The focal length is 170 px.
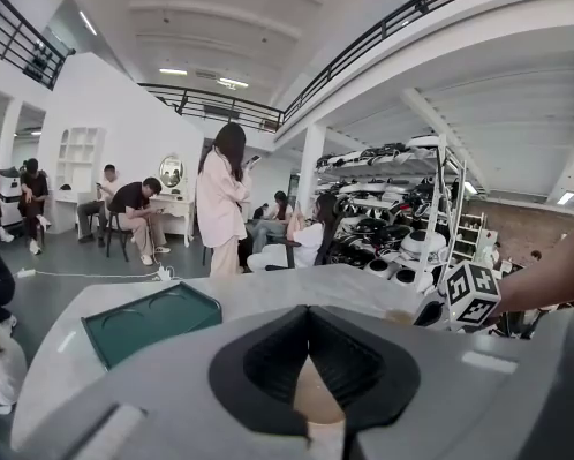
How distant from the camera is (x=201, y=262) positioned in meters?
2.469

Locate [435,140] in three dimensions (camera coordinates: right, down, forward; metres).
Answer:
(1.161, -0.713, 0.991)

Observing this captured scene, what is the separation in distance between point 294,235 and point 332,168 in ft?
4.334

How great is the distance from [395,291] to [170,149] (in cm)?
400.0

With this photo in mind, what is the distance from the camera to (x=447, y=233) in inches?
50.56

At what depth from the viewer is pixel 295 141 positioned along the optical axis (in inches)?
153.97

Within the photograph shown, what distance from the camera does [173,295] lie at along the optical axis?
36.4 cm

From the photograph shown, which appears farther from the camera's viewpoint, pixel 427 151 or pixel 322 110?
pixel 322 110

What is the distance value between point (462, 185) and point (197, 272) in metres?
3.153

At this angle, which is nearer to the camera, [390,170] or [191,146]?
[390,170]

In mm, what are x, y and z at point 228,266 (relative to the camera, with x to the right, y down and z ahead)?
(-450, 285, 1320)

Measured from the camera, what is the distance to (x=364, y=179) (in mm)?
2525

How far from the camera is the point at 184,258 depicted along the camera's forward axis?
2.467m

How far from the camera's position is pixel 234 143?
1.117 metres

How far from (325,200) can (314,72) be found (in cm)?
532.9

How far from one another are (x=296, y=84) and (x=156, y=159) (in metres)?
5.237

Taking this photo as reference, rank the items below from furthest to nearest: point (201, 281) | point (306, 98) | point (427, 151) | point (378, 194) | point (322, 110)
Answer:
point (306, 98)
point (322, 110)
point (378, 194)
point (427, 151)
point (201, 281)

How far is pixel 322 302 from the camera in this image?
0.559 m

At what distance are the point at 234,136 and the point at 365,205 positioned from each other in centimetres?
141.7

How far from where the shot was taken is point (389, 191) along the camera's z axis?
147.3 centimetres

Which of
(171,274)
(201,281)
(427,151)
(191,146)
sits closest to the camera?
(201,281)

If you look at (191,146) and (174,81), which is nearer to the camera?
(191,146)

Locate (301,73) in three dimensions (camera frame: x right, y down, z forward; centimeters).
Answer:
(35.2, -525.0, 457.6)
